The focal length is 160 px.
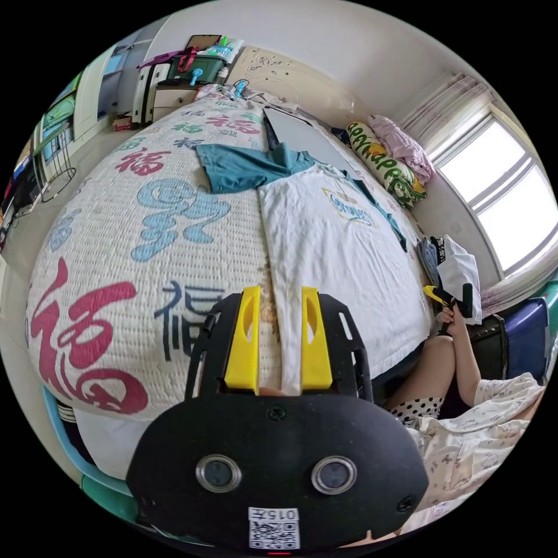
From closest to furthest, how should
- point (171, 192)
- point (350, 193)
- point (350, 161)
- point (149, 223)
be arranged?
1. point (149, 223)
2. point (171, 192)
3. point (350, 193)
4. point (350, 161)

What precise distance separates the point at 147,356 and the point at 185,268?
6.93 inches

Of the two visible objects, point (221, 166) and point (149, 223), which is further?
point (221, 166)

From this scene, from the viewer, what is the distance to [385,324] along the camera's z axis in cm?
47.0

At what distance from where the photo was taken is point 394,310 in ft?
1.73

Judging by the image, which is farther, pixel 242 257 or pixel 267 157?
pixel 267 157

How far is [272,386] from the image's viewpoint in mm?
287

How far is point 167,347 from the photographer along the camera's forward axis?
217mm

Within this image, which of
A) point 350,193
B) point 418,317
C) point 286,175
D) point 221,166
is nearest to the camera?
point 221,166

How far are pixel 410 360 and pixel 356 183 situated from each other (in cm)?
108.3

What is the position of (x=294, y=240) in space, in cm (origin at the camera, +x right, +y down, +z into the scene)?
(3.8, -12.0, 43.0)

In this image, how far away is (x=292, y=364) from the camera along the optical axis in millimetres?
304

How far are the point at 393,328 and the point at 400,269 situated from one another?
1.219 feet

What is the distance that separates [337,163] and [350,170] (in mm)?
156

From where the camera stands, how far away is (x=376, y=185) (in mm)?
1509

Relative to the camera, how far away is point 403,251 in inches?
32.05

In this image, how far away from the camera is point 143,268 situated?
0.24 m

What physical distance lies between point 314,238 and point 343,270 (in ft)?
0.42

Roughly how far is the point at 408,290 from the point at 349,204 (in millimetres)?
505

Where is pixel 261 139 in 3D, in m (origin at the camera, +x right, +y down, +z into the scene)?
(-0.105, -0.812, 0.691)

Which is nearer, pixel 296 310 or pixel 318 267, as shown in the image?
pixel 296 310

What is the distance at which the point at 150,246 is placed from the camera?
10.48 inches

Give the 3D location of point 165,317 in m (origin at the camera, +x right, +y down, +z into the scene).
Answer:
(-0.193, 0.055, 0.233)
